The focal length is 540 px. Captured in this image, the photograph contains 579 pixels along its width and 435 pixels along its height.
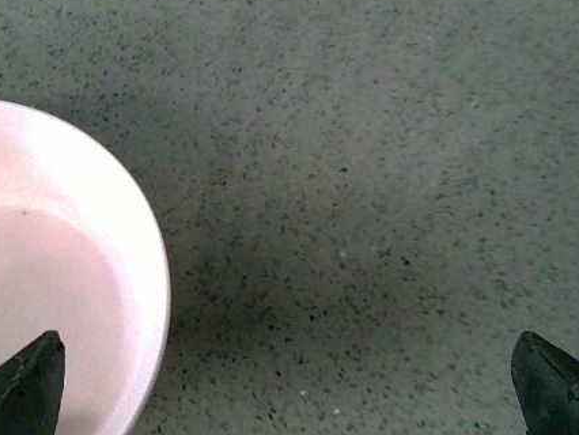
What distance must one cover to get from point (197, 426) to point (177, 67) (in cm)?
14.1

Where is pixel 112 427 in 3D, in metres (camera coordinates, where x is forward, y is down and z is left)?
(0.138, 0.055, 0.047)

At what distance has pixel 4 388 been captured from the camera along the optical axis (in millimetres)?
77

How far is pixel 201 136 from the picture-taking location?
212 millimetres

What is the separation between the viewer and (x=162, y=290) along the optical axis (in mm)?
136

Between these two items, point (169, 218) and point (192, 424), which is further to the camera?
point (169, 218)

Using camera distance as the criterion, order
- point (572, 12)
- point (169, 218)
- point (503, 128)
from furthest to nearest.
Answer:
point (572, 12) → point (503, 128) → point (169, 218)

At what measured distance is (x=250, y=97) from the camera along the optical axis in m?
0.22

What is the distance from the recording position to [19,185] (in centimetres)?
17.9

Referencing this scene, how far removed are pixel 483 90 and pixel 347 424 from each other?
159 mm

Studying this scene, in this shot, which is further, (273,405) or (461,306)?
(461,306)

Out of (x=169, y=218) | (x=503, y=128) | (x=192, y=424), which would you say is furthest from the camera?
(x=503, y=128)

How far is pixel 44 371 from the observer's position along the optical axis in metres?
0.09

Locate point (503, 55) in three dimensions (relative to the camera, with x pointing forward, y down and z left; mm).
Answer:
(262, -76, -99)

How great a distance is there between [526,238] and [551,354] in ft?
0.45

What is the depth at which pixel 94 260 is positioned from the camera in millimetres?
182

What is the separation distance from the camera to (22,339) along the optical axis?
16.7 centimetres

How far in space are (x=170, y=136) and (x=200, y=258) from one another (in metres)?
0.05

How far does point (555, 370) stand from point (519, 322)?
0.12m

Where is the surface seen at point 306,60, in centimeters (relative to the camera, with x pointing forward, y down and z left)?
(23.8, -6.8, -0.7)

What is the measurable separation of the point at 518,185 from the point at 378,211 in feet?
0.21

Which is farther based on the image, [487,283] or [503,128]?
[503,128]

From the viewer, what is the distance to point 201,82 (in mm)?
222
